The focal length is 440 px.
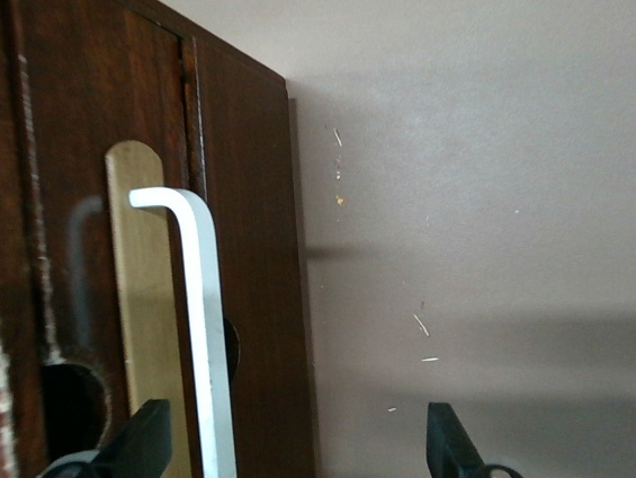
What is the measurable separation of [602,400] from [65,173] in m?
0.30

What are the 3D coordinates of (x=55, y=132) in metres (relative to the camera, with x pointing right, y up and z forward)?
(-0.090, 0.036, 0.151)

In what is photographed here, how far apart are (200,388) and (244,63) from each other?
19.1 centimetres

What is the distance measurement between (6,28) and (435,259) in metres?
0.24

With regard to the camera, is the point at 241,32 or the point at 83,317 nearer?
the point at 83,317

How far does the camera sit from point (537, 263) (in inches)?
10.30

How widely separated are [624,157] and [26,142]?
284 mm

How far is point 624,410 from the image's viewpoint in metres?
0.25

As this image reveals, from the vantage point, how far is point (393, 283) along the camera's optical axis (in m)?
0.30

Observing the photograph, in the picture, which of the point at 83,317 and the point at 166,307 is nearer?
the point at 83,317

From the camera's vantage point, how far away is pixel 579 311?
25.4cm

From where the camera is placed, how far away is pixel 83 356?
0.15 meters

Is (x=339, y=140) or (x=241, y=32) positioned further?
(x=241, y=32)

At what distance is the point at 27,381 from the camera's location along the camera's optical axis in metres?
0.14

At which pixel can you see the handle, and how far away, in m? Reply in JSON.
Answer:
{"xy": [207, 356], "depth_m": 0.168}

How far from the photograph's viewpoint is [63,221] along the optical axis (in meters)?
0.15

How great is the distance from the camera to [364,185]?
0.994 ft

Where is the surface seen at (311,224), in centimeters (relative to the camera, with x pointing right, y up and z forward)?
(-0.5, 1.0, 32.0)
